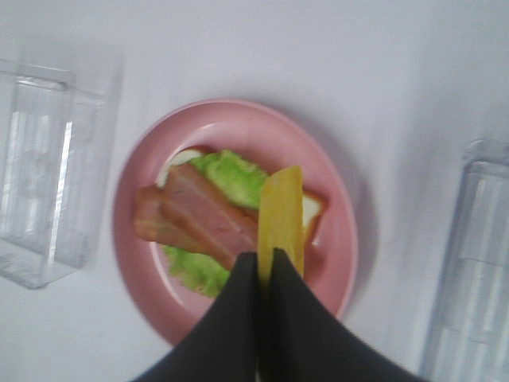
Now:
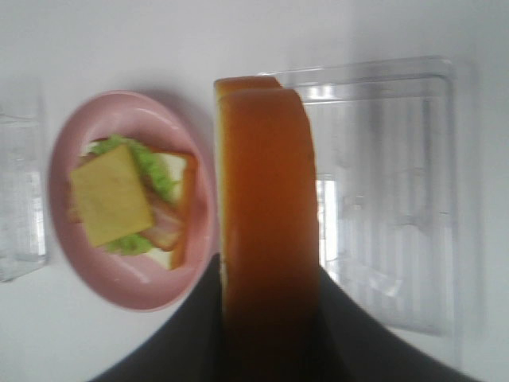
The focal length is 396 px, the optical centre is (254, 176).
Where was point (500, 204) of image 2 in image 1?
out of view
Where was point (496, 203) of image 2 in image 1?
out of view
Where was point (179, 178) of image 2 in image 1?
[306, 225]
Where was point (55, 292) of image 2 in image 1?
[87, 305]
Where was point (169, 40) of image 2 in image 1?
[317, 51]
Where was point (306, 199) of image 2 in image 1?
moved
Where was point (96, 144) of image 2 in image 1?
[197, 154]
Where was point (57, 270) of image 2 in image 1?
[96, 281]
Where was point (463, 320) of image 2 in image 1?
out of view
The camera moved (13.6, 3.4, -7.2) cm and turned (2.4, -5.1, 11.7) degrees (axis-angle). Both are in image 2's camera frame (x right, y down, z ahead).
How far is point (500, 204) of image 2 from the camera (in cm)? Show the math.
Same point in image 1: out of view, so can't triangulate
Estimated depth: about 26.8 cm
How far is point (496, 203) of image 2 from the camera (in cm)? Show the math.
Same point in image 1: out of view, so can't triangulate
Estimated depth: about 26.9 cm
